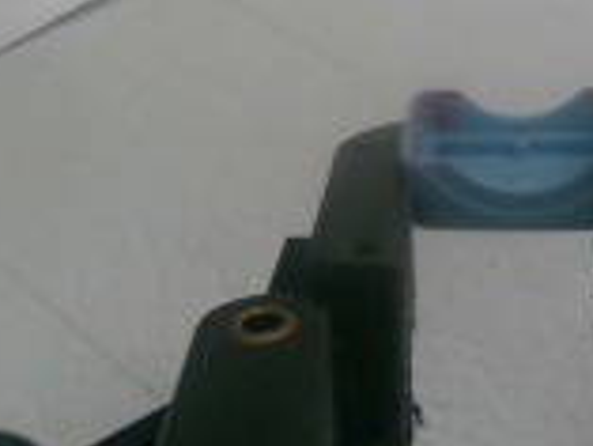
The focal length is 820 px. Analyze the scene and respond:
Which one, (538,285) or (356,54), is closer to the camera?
(538,285)

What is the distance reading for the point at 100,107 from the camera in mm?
202

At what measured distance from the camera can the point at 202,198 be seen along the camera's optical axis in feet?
0.61

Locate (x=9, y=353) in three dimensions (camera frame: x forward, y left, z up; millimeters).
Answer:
(163, 51, -23)

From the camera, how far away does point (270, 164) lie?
0.627 feet

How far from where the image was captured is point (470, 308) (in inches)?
6.59

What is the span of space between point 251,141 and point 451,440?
3.27 inches

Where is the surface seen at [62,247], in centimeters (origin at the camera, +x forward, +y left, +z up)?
(17.7, 4.6, -0.4)

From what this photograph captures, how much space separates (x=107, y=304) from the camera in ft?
0.56

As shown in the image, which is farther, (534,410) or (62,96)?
(62,96)

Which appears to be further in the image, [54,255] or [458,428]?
[54,255]

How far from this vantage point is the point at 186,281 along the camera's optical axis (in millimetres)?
172

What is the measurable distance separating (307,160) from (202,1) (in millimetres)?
64

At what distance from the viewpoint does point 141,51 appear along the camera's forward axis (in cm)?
21.5

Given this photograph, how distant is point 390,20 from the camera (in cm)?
22.4

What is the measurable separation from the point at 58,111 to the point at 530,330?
119 mm

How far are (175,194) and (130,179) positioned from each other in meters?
0.01

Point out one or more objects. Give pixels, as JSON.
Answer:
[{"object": "small blue cap", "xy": [515, 149]}]
